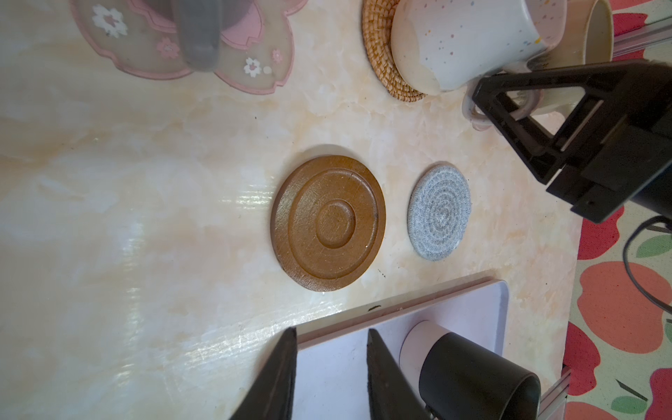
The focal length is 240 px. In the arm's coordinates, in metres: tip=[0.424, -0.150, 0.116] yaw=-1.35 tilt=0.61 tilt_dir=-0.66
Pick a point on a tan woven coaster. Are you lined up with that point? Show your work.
Tan woven coaster: at (374, 19)
Where the gripper would land if lowered vertically: (265, 263)
Error right in the image ≈ 0.096 m
Error up in the image ≈ 0.191 m
Image right, in the arm's axes = (cos(yaw), sin(yaw)) = (cos(-1.35), sin(-1.35)) = (0.219, -0.976)
Image up, in the arm's axes = (-sin(yaw), cos(yaw)) = (0.976, 0.219)
Move = error right × image right + error up × image up = 0.096 × (0.219, -0.976) + 0.191 × (0.976, 0.219) = (0.207, -0.052) m
New position = tip + move = (0.424, -0.150) + (0.207, -0.052) = (0.631, -0.202) m
Distance to move = √(0.207² + (-0.052)²) = 0.213 m
Lined up (within 0.02 m)? 0.213 ≥ 0.02, so no
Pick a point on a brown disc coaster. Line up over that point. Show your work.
Brown disc coaster: at (327, 216)
Where the gripper would land if lowered vertically: (265, 263)
Error right in the image ≈ 0.052 m
Error up in the image ≈ 0.032 m
Image right, in the arm's axes = (cos(yaw), sin(yaw)) = (cos(-1.35), sin(-1.35)) = (0.219, -0.976)
Image up, in the arm's axes = (-sin(yaw), cos(yaw)) = (0.976, 0.219)
Move = error right × image right + error up × image up = 0.052 × (0.219, -0.976) + 0.032 × (0.976, 0.219) = (0.043, -0.044) m
New position = tip + move = (0.424, -0.150) + (0.043, -0.044) = (0.467, -0.194) m
Distance to move = √(0.043² + (-0.044)²) = 0.062 m
Lined up to begin with (within 0.02 m)? 0.062 ≥ 0.02, so no
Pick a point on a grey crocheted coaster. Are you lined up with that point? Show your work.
Grey crocheted coaster: at (439, 206)
Where the gripper would land if lowered vertically: (265, 263)
Error right in the image ≈ 0.198 m
Error up in the image ≈ 0.033 m
Image right, in the arm's axes = (cos(yaw), sin(yaw)) = (cos(-1.35), sin(-1.35)) = (0.219, -0.976)
Image up, in the arm's axes = (-sin(yaw), cos(yaw)) = (0.976, 0.219)
Move = error right × image right + error up × image up = 0.198 × (0.219, -0.976) + 0.033 × (0.976, 0.219) = (0.076, -0.186) m
New position = tip + move = (0.424, -0.150) + (0.076, -0.186) = (0.500, -0.336) m
Distance to move = √(0.076² + (-0.186)²) = 0.201 m
Lined up (within 0.02 m)? 0.201 ≥ 0.02, so no
